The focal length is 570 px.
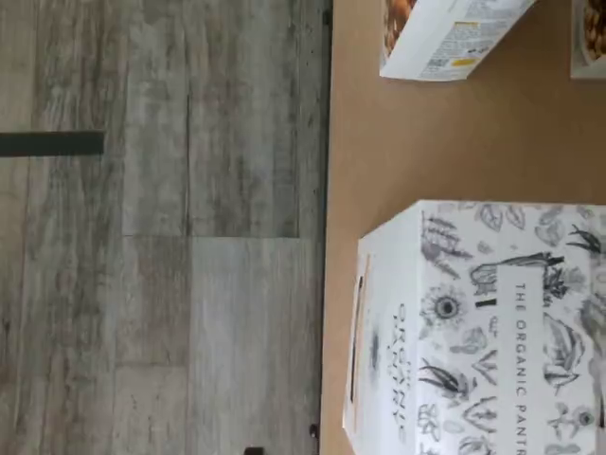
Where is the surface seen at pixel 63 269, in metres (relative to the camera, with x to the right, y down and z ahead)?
(-0.186, 0.024, 0.431)

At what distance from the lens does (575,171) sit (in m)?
0.379

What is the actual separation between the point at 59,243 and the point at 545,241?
363mm

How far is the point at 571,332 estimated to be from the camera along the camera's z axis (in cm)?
18.1

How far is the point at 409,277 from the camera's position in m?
0.199

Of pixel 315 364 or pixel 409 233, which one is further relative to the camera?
pixel 315 364

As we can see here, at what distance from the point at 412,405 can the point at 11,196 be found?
0.368 meters

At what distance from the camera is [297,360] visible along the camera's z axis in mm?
434

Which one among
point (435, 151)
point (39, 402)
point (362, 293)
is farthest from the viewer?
point (39, 402)

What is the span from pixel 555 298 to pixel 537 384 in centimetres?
2.8

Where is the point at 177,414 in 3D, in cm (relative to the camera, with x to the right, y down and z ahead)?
(-9.9, 13.1, 42.6)

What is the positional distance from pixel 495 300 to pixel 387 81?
23.1 centimetres

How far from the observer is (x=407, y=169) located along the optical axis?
1.227 feet

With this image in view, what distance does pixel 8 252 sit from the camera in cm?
43.1

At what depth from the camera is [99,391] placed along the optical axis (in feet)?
1.393

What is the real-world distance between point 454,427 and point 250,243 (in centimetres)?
28.1

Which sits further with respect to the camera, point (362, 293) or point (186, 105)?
point (186, 105)

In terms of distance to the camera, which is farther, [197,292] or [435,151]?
[197,292]

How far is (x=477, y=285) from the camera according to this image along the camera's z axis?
0.604 ft

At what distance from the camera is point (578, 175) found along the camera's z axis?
0.379m

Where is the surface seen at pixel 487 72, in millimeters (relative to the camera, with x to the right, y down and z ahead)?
(117, -110, 381)

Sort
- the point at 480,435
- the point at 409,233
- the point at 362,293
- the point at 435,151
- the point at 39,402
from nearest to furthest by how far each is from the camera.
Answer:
the point at 480,435
the point at 409,233
the point at 362,293
the point at 435,151
the point at 39,402

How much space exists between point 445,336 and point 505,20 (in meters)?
0.184
